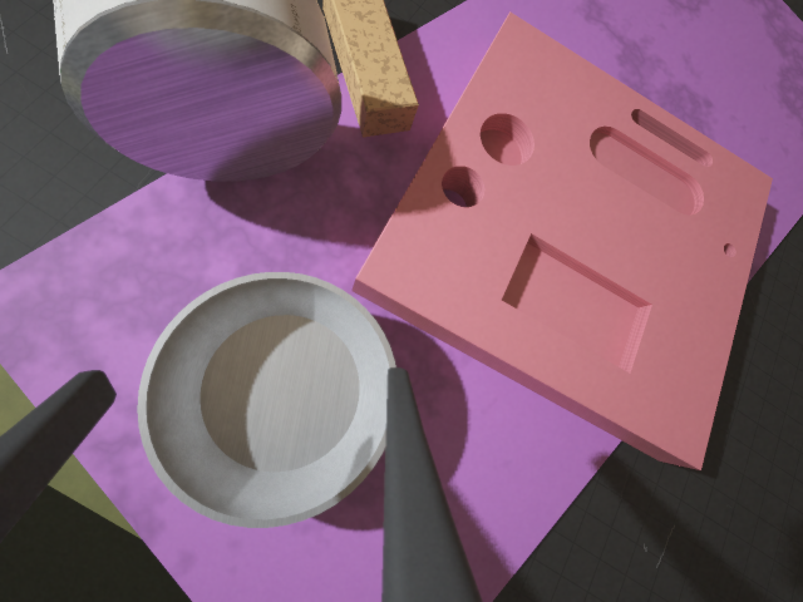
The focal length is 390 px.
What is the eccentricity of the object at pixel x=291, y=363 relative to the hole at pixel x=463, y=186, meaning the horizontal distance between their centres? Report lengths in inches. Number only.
4.5

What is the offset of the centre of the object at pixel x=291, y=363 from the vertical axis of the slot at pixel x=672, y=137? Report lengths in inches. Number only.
9.0

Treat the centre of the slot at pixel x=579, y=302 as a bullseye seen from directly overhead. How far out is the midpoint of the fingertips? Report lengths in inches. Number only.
5.2

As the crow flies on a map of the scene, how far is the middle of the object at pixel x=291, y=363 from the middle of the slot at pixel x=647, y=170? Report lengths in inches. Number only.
8.0

